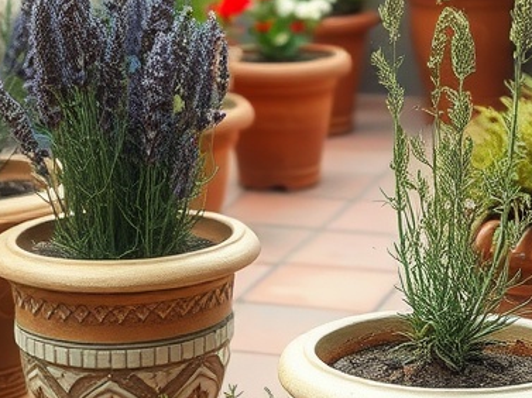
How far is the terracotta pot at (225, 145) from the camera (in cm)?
473.8
